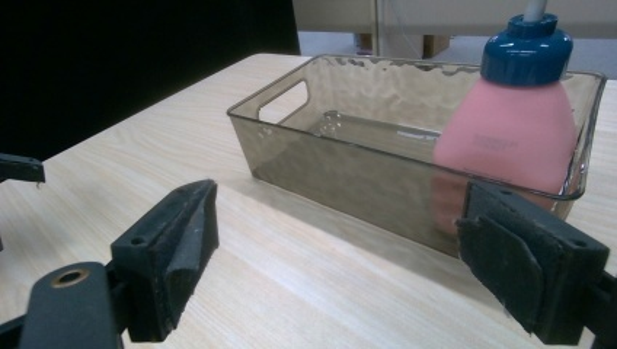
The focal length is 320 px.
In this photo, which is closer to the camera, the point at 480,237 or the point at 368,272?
the point at 480,237

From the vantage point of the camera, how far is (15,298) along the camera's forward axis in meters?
0.264

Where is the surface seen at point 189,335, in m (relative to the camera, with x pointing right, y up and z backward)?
(-0.079, -0.108, -0.212)

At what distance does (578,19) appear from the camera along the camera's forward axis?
1.192m

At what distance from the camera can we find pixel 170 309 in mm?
70

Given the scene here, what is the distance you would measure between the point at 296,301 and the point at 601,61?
91.20 inches

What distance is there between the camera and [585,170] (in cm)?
15.8

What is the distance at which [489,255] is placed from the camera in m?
0.084

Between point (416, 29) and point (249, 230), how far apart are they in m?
1.635

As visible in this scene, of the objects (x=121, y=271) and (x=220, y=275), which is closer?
(x=121, y=271)

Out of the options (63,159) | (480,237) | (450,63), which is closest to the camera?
(480,237)

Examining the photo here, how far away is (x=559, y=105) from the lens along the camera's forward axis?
155 mm

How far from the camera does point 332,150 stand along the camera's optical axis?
0.740 feet

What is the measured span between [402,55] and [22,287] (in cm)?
182.7

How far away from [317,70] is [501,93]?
0.787ft

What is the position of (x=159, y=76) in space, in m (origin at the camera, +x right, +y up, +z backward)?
(-0.518, 0.347, -1.100)

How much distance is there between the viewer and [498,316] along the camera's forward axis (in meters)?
0.184
